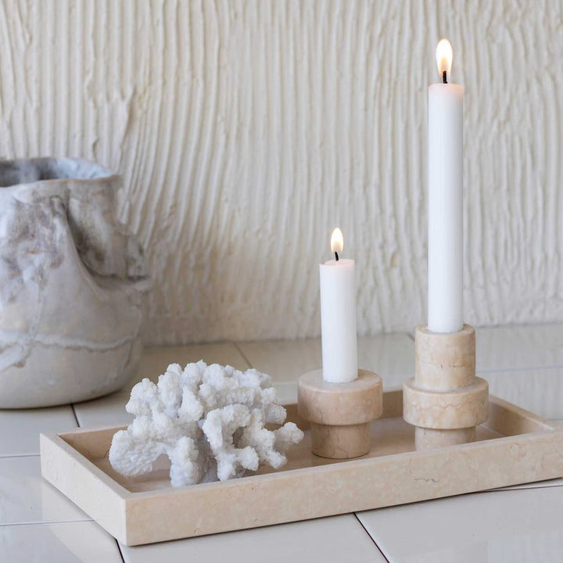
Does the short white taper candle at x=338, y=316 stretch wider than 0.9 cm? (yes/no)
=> yes
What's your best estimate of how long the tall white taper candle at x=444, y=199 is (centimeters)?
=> 18.2 cm
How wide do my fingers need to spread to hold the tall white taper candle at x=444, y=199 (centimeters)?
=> 1.9 cm
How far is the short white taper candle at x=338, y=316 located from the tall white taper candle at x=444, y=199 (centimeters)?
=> 10.0 cm
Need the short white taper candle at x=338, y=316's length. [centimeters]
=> 9.7 cm
